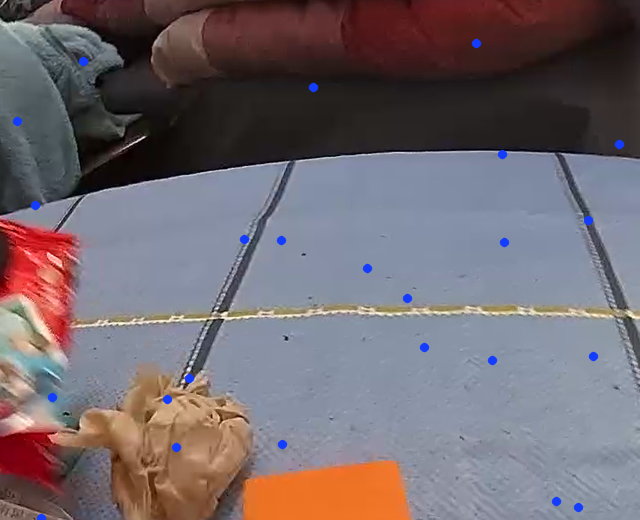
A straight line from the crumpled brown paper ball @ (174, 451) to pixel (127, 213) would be 233 millimeters long.
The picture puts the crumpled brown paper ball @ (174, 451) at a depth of 134 millimeters.
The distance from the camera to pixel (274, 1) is 529 millimeters.
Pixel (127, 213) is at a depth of 336 millimeters.
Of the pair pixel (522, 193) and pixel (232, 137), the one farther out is pixel (232, 137).
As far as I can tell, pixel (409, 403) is 168 millimeters from the camera.
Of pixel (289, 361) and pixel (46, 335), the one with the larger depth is pixel (289, 361).
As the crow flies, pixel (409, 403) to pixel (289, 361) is 48 millimeters.
